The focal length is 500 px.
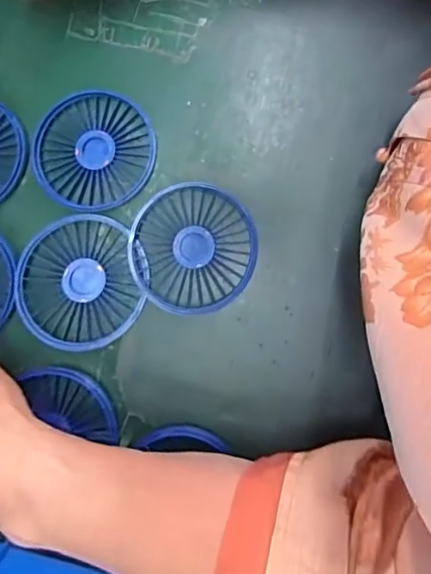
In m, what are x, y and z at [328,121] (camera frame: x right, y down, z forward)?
(0.085, -0.124, 0.351)

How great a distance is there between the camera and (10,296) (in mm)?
363

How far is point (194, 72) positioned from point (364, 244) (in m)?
0.19

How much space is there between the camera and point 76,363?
1.243ft

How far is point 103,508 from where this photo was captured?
30.1cm

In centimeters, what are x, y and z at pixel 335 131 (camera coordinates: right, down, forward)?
(9.0, -11.7, 35.2)

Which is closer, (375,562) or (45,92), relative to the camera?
(375,562)

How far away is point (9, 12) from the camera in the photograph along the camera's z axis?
343 mm

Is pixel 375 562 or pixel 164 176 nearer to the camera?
pixel 375 562

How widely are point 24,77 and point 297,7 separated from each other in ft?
0.73

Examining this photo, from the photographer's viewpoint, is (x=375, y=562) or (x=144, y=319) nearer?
(x=375, y=562)

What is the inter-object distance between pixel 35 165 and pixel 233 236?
15.3 cm

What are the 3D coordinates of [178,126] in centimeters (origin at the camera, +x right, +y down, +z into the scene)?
(-2.8, -12.2, 35.9)

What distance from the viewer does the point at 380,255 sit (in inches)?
10.19

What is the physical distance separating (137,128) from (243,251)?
120 millimetres

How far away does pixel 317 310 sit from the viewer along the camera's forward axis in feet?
1.21

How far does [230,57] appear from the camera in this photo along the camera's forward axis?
351mm

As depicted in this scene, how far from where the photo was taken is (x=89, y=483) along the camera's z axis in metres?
0.30

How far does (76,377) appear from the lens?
1.212ft

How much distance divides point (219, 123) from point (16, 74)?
163 mm

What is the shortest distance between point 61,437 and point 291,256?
0.18 metres
